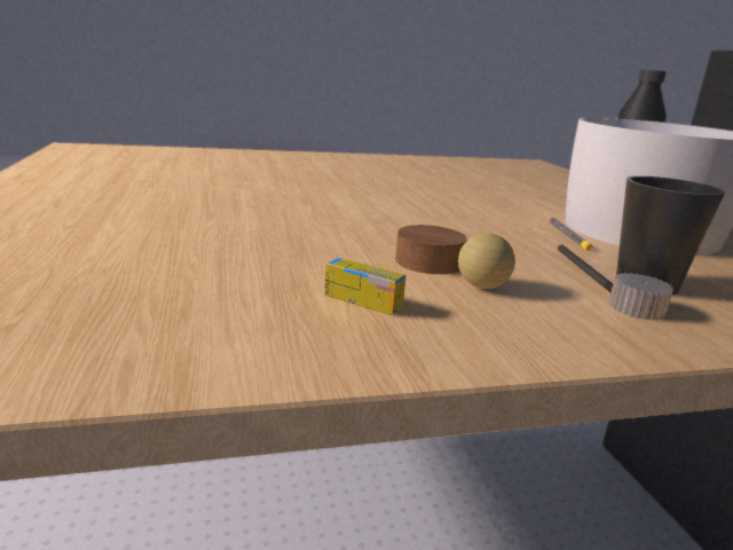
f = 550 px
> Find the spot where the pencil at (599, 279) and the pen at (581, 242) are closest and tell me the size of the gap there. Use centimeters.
2.3
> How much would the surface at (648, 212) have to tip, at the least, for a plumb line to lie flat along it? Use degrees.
7
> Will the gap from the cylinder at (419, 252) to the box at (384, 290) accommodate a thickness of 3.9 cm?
yes
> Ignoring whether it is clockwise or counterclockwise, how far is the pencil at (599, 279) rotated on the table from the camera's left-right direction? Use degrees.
86
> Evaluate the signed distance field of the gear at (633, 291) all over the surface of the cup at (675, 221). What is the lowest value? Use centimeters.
1.8
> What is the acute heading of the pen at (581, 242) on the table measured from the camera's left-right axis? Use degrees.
87
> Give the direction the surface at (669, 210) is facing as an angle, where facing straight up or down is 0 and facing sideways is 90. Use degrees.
83
